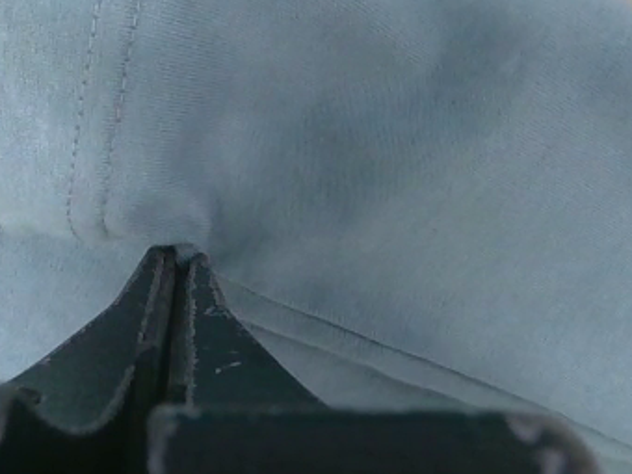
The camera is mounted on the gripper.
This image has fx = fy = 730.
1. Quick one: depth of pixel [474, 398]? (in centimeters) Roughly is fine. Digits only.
18
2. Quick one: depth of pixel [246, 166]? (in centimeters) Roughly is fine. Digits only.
16
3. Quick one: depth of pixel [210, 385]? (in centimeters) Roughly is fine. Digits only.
8
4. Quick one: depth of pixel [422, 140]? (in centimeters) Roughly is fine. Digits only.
16
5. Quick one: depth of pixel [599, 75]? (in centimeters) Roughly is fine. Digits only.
16
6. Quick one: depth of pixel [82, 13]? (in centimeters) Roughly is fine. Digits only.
14
